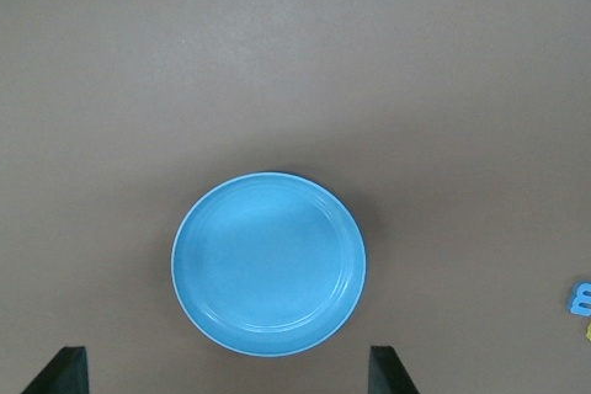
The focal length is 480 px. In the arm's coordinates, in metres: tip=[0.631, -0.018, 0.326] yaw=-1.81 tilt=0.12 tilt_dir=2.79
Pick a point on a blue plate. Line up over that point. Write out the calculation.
Blue plate: at (269, 257)
Going straight down, the gripper lands at: (253, 174)
Gap right in the image ≈ 0.014 m
Gap up in the image ≈ -0.093 m
Image right, in the arm's axes = (cos(yaw), sin(yaw)) = (cos(-1.81), sin(-1.81)) = (-0.237, -0.972)
Image up, in the arm's axes = (-sin(yaw), cos(yaw)) = (0.972, -0.237)
Move = gap right × image right + gap up × image up = 0.014 × (-0.237, -0.972) + (-0.093) × (0.972, -0.237) = (-0.094, 0.008) m
New position = tip + move = (0.631, -0.018) + (-0.094, 0.008) = (0.537, -0.010) m
Length of the move = √((-0.094)² + 0.008²) = 0.094 m
Lined up before moving (within 0.02 m)? 0.094 ≥ 0.02, so no
